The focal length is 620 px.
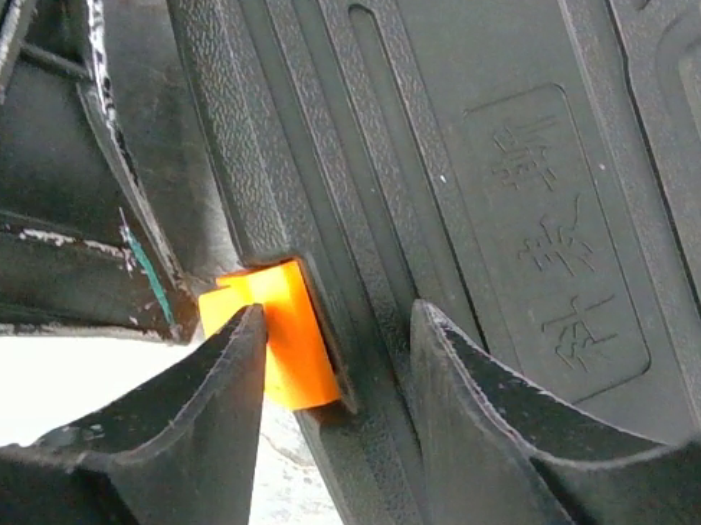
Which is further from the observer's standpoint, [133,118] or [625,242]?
[133,118]

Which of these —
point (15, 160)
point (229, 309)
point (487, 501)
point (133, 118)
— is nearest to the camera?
point (487, 501)

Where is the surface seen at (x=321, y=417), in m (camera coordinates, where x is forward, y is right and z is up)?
(0.155, -0.007, -0.038)

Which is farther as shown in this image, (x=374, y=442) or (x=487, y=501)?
(x=374, y=442)

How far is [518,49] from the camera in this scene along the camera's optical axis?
0.163 meters

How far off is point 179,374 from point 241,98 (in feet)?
0.238

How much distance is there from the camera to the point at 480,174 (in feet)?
0.527

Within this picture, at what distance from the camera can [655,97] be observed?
0.561ft

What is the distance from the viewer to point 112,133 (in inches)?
5.65

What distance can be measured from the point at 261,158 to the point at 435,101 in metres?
0.047

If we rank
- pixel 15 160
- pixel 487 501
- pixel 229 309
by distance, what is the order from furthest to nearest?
pixel 229 309, pixel 15 160, pixel 487 501

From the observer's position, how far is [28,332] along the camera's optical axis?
13.7cm

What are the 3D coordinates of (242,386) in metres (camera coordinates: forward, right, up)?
(0.107, -0.019, -0.021)

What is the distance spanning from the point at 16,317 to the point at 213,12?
0.083 meters

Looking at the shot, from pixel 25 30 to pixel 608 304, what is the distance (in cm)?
15.3

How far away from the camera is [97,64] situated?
13.2 cm

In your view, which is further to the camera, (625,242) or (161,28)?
(161,28)

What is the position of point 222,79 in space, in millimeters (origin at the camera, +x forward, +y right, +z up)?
(145, -30, 43)

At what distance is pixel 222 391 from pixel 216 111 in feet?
0.257

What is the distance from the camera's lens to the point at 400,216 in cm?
15.6

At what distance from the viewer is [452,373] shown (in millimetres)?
99

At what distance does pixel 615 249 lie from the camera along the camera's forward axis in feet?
0.557

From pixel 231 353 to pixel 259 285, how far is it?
0.042 meters
